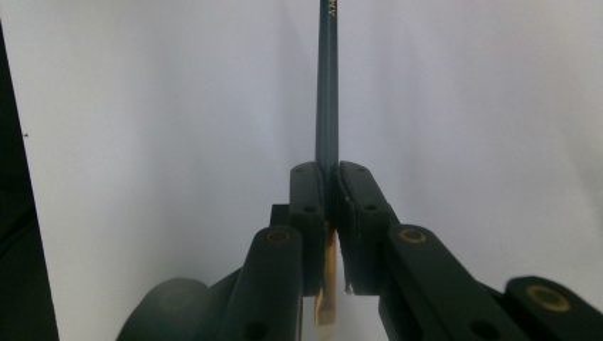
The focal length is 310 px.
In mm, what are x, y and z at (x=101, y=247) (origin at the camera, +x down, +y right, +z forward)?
(44, -112, 172)

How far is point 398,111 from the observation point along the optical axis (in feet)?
0.56

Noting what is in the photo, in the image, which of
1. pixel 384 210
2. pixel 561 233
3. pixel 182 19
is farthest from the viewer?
pixel 182 19

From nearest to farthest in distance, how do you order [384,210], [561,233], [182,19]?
1. [384,210]
2. [561,233]
3. [182,19]

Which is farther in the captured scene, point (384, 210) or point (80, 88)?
point (80, 88)

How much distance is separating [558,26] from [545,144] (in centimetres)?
6.6

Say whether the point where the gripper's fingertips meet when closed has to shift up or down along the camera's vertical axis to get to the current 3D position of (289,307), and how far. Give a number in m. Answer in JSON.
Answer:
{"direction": "down", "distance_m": 0.016}

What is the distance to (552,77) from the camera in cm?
16.7

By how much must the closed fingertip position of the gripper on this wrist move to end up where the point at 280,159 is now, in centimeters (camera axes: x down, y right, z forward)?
(-1.2, -2.0, 5.8)

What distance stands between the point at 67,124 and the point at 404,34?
201 millimetres

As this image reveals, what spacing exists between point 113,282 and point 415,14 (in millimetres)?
226

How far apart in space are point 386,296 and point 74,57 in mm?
213

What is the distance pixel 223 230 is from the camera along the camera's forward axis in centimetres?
16.9

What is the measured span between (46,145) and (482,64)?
253mm

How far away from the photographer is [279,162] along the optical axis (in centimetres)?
17.0

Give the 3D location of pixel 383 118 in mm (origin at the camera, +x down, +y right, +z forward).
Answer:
(-28, 45, 169)

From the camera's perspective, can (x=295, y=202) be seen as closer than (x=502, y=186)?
Yes

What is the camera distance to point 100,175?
0.18 metres

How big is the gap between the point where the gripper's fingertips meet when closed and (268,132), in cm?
7.1

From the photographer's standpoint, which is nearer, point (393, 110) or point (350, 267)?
point (350, 267)

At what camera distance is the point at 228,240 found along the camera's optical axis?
168 millimetres

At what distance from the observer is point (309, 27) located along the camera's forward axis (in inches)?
6.93

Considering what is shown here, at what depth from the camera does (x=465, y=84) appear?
169mm

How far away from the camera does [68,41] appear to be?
7.24 inches

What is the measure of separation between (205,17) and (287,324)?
0.18 m

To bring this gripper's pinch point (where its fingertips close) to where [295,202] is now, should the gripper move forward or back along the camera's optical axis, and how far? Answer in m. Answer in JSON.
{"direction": "back", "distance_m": 0.031}

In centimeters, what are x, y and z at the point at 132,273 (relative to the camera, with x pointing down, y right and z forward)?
(5.7, -9.3, 17.0)
